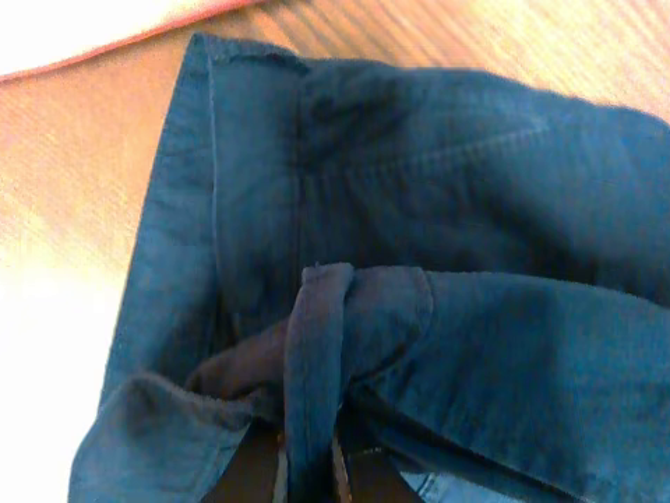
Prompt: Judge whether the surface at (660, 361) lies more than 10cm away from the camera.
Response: yes

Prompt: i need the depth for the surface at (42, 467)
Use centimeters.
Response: about 17.8cm

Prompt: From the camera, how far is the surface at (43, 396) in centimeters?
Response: about 18.0cm

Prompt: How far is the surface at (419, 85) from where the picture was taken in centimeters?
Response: about 25.2cm

